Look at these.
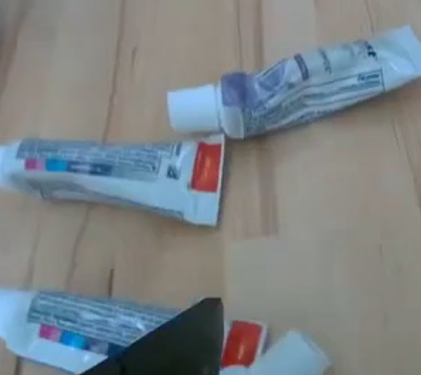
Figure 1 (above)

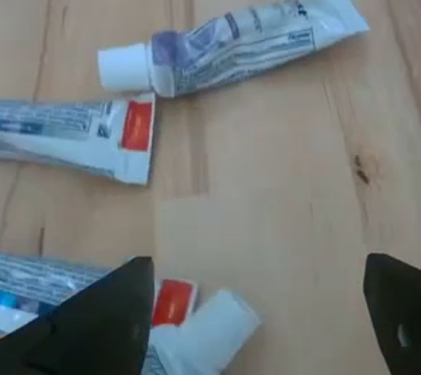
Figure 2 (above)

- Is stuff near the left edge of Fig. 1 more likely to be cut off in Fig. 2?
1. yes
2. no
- 1
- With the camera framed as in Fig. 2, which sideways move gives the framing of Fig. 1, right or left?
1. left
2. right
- 1
